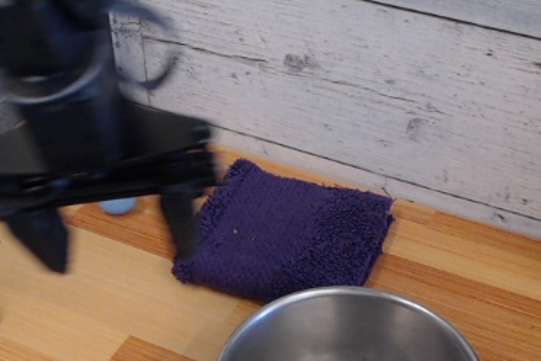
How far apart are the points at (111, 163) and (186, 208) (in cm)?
3.7
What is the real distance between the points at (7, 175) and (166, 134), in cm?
6.8
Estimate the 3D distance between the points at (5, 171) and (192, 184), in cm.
7.3
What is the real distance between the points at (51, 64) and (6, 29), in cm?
1.8
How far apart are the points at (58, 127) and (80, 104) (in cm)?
1.5
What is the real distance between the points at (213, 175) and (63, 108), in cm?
6.9
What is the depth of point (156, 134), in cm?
34.7
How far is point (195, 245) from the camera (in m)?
0.39
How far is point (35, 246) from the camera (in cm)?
37.7
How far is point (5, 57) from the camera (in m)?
0.30
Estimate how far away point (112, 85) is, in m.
0.35
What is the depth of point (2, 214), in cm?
35.8
